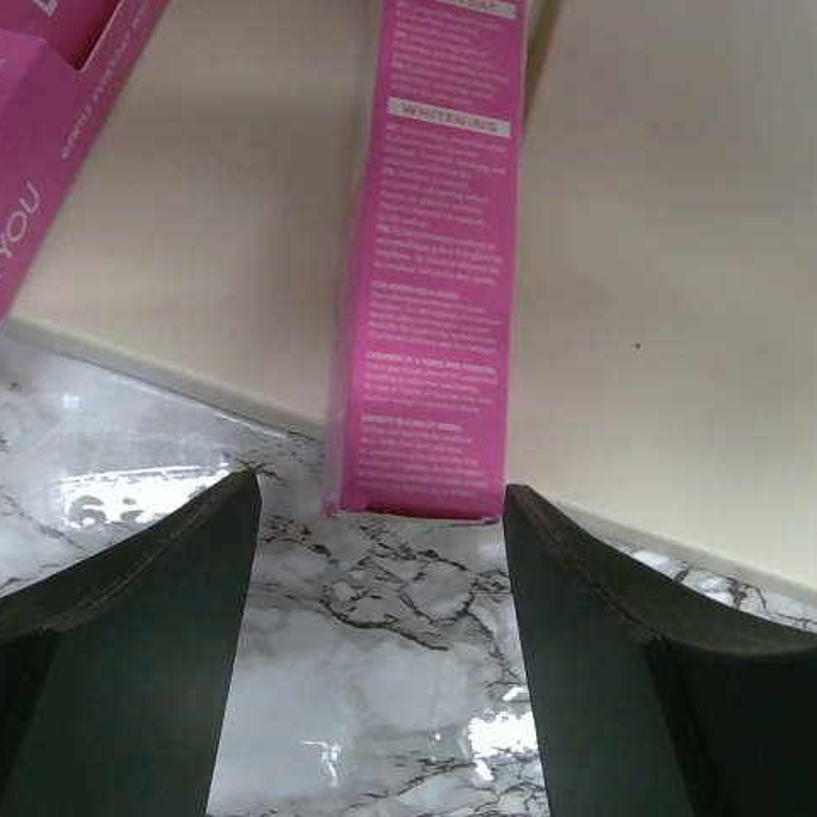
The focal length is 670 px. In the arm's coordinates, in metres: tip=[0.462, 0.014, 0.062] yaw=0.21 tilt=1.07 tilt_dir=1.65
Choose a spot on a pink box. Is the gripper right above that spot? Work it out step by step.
Pink box: at (417, 421)
Going straight down, the gripper lands at: (376, 500)
Offset right in the image: about 0.003 m
Offset up in the image: about 0.015 m
Image right, in the arm's axes = (cos(yaw), sin(yaw)) = (cos(0.21), sin(0.21)) = (0.978, 0.208)
Image up, in the arm's axes = (-sin(yaw), cos(yaw)) = (-0.208, 0.978)
Move = offset right * image right + offset up * image up = 0.003 * (0.978, 0.208) + 0.015 * (-0.208, 0.978) = (0.000, 0.015) m
Target = tip + move = (0.462, 0.014) + (0.000, 0.015) = (0.462, 0.029) m
Length of the move = sqrt(0.000^2 + 0.015^2) = 0.015 m
Lined up (within 0.02 m)? 0.015 < 0.02, so yes
